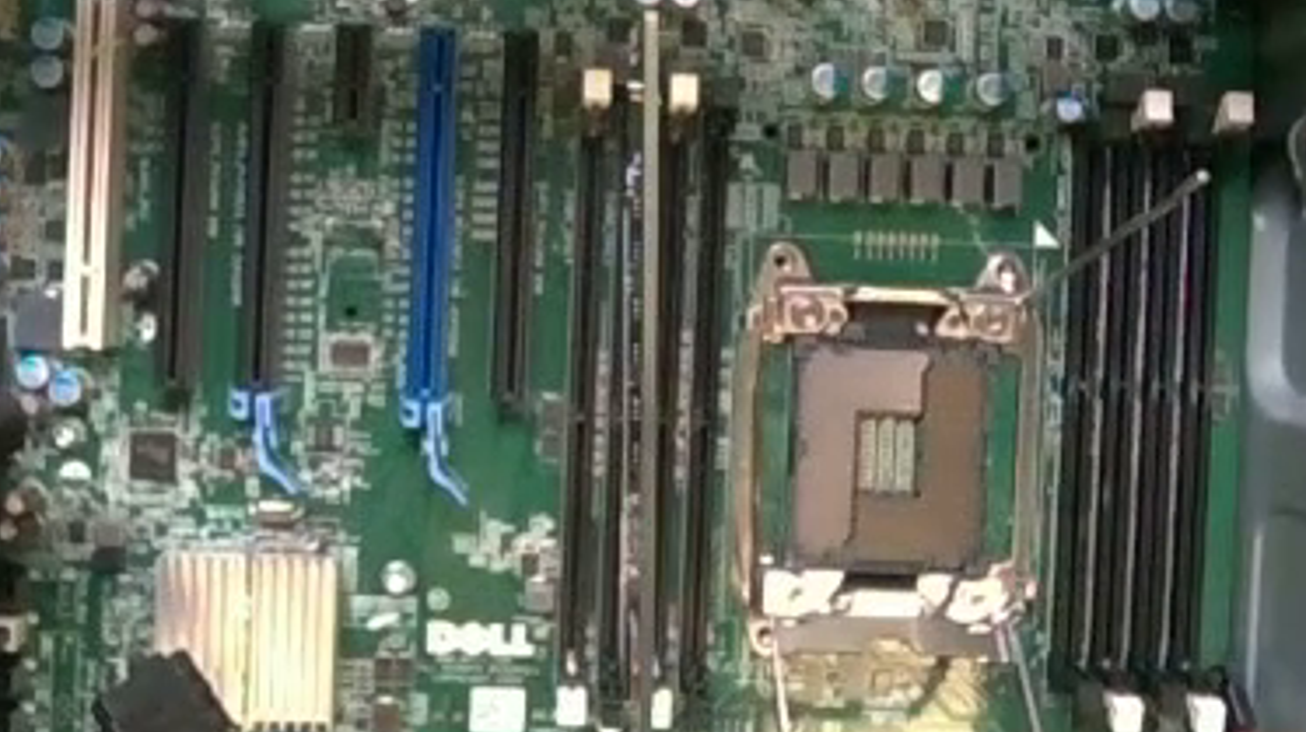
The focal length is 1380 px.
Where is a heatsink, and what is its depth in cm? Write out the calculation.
Location: (246, 611)
Endpoints: (155, 640), (334, 640)
Size in pixels = 334 - 155 = 179 px
Actual size: about 4.3 cm
Distance = focal length * actual size / size in pixels = 1380 * 4.3 / 179 = 33.2 cm
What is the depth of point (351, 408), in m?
0.346
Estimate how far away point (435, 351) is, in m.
0.336
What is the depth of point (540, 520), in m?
0.347
